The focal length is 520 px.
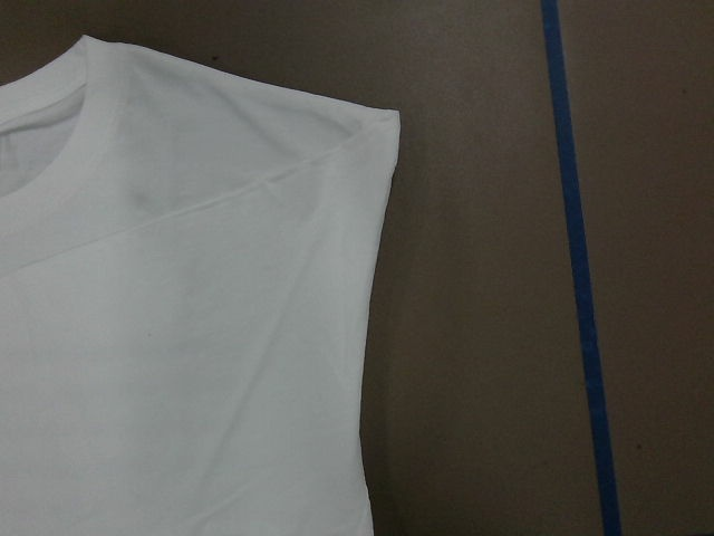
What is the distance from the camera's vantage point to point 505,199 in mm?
315

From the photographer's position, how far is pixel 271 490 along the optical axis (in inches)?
12.05

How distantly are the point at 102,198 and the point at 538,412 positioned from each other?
0.982 feet

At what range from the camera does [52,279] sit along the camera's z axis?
325mm

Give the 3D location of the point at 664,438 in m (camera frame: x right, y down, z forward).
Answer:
(0.177, 0.099, 0.297)

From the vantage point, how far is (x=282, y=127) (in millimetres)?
326

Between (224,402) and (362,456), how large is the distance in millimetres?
88

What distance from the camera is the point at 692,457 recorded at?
0.968 ft

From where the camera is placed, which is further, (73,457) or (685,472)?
(73,457)

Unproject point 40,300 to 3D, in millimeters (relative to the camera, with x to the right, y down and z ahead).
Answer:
(-200, 22, 324)

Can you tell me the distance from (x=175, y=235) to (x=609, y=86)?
28.4cm

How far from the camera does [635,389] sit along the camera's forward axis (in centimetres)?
30.0

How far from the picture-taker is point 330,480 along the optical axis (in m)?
0.304

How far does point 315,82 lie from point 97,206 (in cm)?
15.9

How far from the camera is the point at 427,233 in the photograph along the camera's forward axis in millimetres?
316

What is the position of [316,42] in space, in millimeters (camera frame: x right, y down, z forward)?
(-27, -143, 331)

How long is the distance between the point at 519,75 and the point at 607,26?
0.207ft

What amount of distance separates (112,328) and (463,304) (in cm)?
21.7

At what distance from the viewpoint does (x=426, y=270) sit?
314 mm
